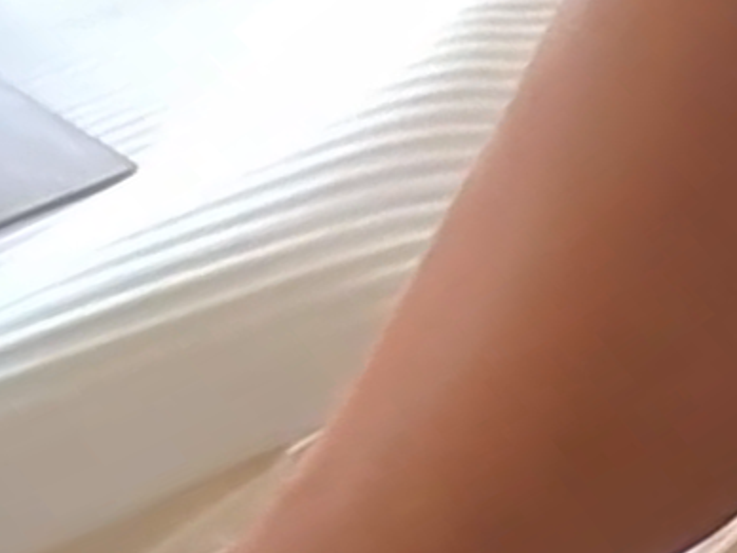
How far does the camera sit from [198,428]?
580 millimetres

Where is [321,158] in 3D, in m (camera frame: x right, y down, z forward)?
(-0.025, -0.062, 0.717)

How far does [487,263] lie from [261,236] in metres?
0.389

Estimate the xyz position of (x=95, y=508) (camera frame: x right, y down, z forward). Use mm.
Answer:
(-111, 94, 546)

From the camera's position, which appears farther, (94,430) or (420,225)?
(420,225)

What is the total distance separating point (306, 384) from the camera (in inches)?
24.17

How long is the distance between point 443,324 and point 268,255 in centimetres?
36.9

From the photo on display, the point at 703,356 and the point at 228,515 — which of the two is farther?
the point at 228,515

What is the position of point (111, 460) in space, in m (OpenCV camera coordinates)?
(-0.106, 0.076, 0.555)

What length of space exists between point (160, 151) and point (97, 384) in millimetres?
330

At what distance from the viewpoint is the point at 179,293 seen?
60.7 centimetres

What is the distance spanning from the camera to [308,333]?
0.626m

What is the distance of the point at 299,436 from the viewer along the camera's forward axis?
0.599m

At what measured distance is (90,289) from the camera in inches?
23.68

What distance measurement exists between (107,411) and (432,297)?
30.6 centimetres

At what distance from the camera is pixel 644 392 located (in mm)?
265

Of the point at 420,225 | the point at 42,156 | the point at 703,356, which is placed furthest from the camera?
the point at 42,156

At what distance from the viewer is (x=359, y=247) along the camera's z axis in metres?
0.676

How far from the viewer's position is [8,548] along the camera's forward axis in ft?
1.707

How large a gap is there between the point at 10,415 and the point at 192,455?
8.0 cm

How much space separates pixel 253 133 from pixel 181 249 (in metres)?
0.492

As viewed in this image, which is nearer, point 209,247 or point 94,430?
point 94,430

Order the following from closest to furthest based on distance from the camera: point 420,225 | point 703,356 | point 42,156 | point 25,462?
point 703,356
point 25,462
point 420,225
point 42,156
